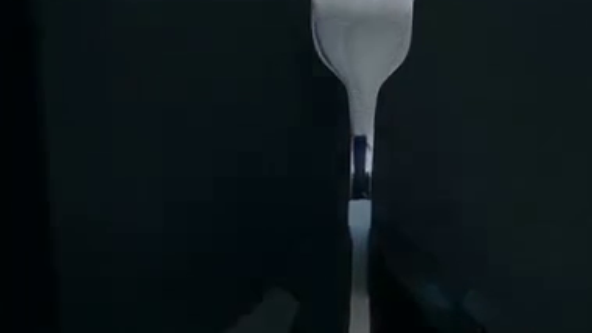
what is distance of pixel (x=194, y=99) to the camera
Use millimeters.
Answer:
134
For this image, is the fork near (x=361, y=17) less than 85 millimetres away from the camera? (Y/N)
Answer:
N
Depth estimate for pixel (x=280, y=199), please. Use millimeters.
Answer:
133
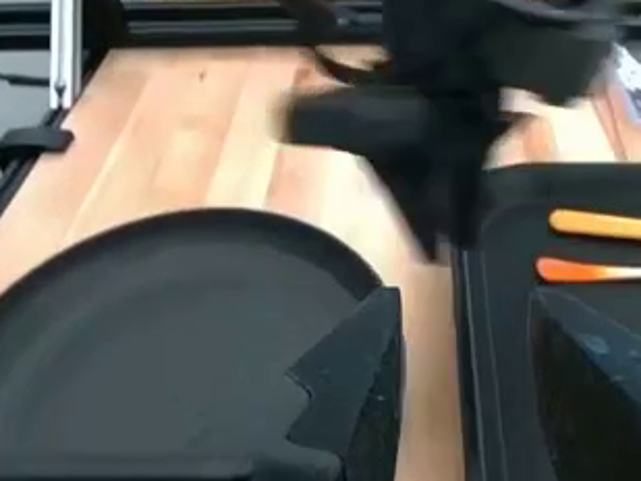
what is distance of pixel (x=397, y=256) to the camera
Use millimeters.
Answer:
471
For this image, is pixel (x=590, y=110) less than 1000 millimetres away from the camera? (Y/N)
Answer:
Y
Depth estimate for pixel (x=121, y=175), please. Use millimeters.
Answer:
570
